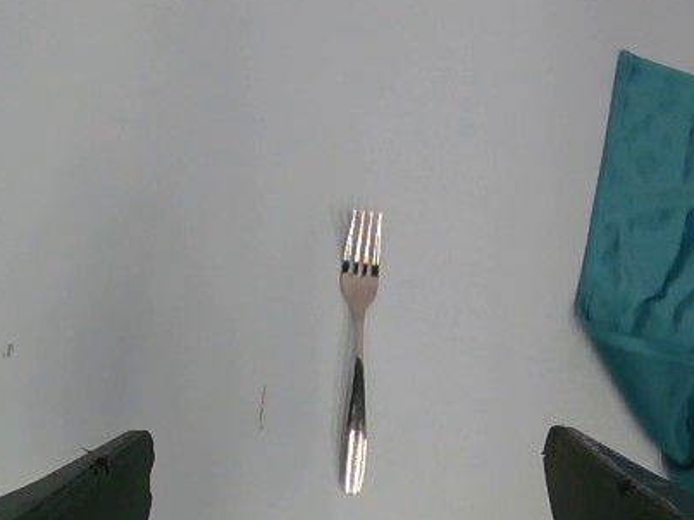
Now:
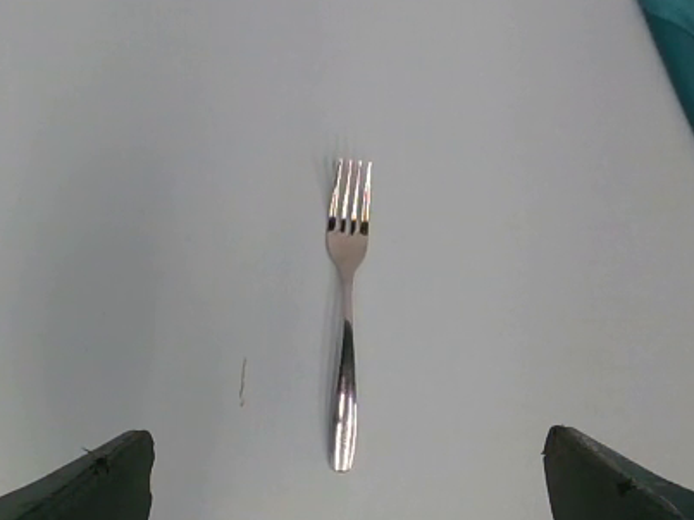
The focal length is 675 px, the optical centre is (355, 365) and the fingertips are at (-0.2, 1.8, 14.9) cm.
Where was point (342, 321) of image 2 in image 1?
[353, 356]
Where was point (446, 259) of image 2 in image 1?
[450, 301]
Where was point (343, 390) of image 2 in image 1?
[354, 418]
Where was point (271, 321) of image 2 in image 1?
[289, 353]
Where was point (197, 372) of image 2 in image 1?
[218, 397]
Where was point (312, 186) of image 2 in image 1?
[328, 234]
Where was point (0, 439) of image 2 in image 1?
[39, 455]
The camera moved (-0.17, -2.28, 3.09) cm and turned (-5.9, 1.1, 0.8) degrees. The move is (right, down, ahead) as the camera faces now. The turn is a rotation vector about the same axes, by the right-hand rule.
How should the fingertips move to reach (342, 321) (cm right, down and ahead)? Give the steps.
Same point in image 1: (353, 356)
Lens distortion: small
Without the rotation = (353, 356) rotated by (5.9, -1.1, -0.8) degrees = (339, 286)
Parallax in y = 286 − 321 = -35 px
Pixels from centre = 286 − 365 = -79 px
Depth = (focal length × move down − pixels from centre × move ahead) / parallax = (675 × (-2.28) − (-79) × 3.09) / (-35) = (-1539 − (-244.11)) / (-35) = -1294.89 / (-35) = 37.0 cm
Right of the camera = (x − centre x) × depth / focal length = (342 − 355) × 37.0 / 675 = -0.7 cm
Down from the camera = (y − centre y) × depth / focal length = (321 − 365) × 37.0 / 675 = -2.4 cm
From the fingertips = (right, down, depth) − fingertips = (-0.7, -2.4, 37.0) − (-0.2, 1.8, 14.9) = (-0.5, -4.2, 22.1) cm
Would the fingertips close on that exact spot? no
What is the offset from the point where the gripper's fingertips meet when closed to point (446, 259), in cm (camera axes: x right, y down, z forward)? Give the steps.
Same point in image 1: (450, 301)
Lens distortion: small
Without the rotation = (450, 301) rotated by (5.9, -1.1, -0.8) degrees = (437, 229)
Parallax in y = 229 − 259 = -30 px
Pixels from centre = 229 − 365 = -136 px
Depth = (focal length × move down − pixels from centre × move ahead) / parallax = (675 × (-2.28) − (-136) × 3.09) / (-30) = (-1539 − (-420.24)) / (-30) = -1118.76 / (-30) = 37.3 cm
Right of the camera = (x − centre x) × depth / focal length = (446 − 355) × 37.3 / 675 = 5.0 cm
Down from the camera = (y − centre y) × depth / focal length = (259 − 365) × 37.3 / 675 = -5.9 cm
From the fingertips = (right, down, depth) − fingertips = (5.0, -5.9, 37.3) − (-0.2, 1.8, 14.9) = (5.2, -7.7, 22.4) cm
Would the fingertips close on that exact spot? no
